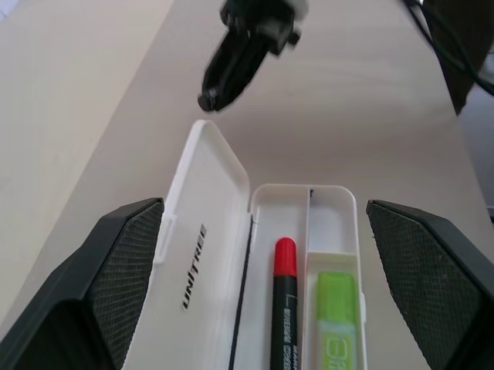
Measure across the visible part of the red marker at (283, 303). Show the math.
Actual size ~ 1.6 cm
Edge pixels: (272, 303), (296, 303)
Apparent size = 296 - 272 = 24 px
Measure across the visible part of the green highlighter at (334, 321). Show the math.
Actual size ~ 2.3 cm
Edge pixels: (317, 321), (355, 321)
Apparent size = 355 - 317 = 38 px
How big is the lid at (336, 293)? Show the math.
Actual size ~ 3.2 cm
Edge pixels: (335, 321), (337, 273)
Apparent size = sqrt((337 - 335)**2 + (321 - 273)**2) = 48 px
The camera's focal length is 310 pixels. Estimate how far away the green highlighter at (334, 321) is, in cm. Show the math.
Depth = focal length * actual size / apparent size = 310 * 2.3 / 38 = 18.8 cm
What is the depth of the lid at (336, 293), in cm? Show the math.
Depth = focal length * actual size / apparent size = 310 * 3.2 / 48 = 20.7 cm
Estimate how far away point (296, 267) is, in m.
0.220
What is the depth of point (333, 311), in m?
0.196
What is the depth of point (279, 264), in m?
0.216
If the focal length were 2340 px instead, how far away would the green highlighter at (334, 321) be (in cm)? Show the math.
Depth = focal length * actual size / apparent size = 2340 * 2.3 / 38 = 141.6 cm
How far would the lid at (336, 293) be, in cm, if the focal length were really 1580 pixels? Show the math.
Depth = focal length * actual size / apparent size = 1580 * 3.2 / 48 = 105.3 cm
